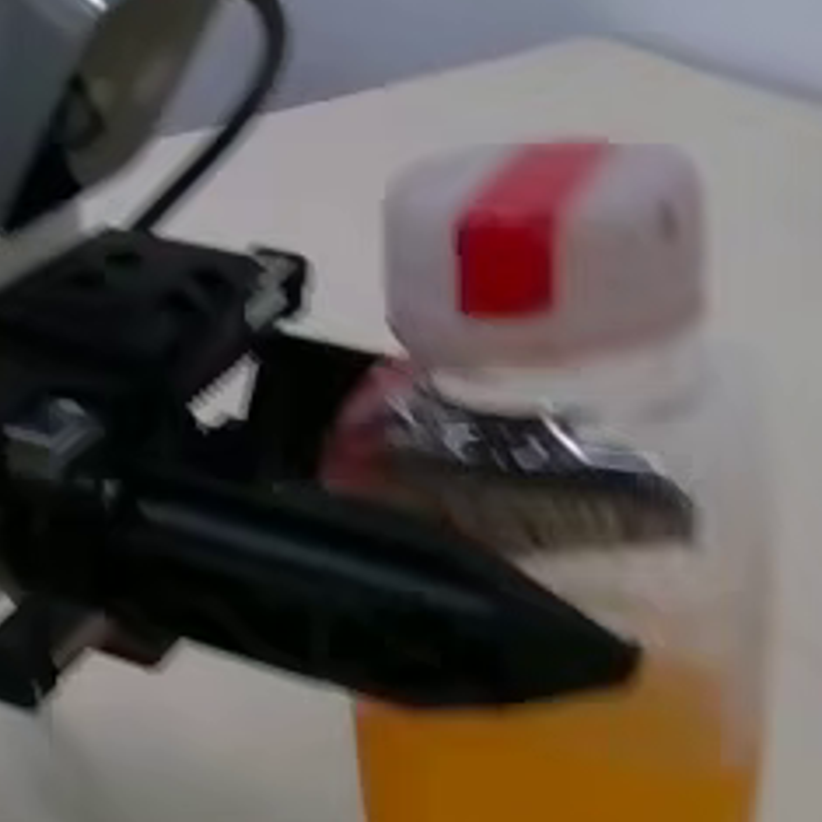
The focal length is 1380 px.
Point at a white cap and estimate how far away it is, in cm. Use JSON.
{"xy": [526, 253], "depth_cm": 15.3}
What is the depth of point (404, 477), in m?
0.18
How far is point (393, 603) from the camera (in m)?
0.17
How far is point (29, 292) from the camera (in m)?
0.22
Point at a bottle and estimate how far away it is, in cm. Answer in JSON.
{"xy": [557, 414], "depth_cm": 16.4}
